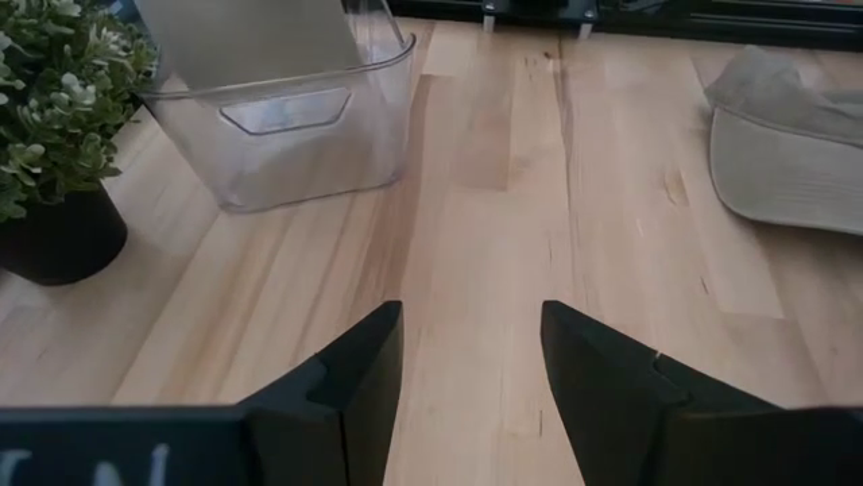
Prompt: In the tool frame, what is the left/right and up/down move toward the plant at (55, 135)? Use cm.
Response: left by 17.5, then up by 3.7

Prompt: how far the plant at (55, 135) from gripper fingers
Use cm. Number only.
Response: 20.3

